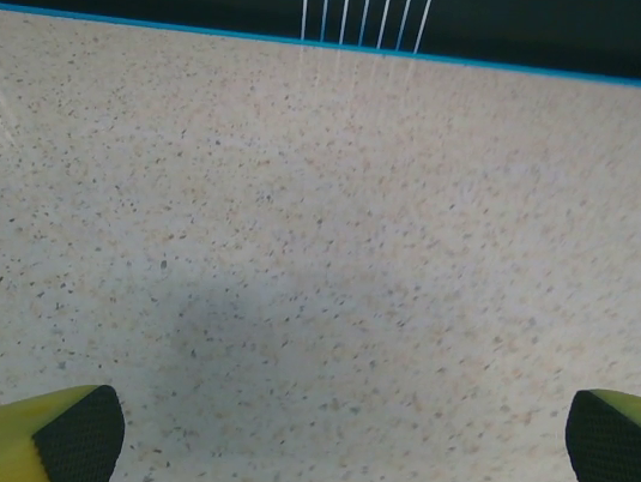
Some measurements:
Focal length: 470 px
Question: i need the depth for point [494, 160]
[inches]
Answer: 13.8 inches

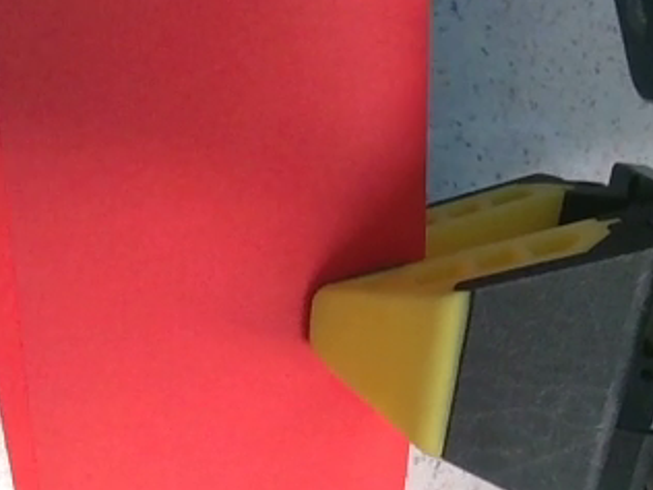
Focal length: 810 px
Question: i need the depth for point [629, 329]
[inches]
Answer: 5.8 inches

